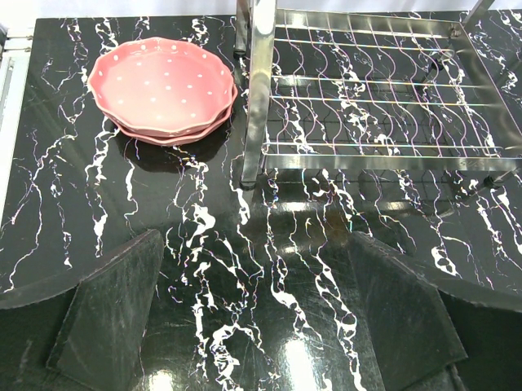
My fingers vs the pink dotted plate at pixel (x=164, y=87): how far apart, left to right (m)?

left 0.143

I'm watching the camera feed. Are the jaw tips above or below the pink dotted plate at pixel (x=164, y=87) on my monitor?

below

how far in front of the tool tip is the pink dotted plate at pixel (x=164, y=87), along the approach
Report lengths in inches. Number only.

13.3

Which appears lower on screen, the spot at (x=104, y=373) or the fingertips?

the spot at (x=104, y=373)

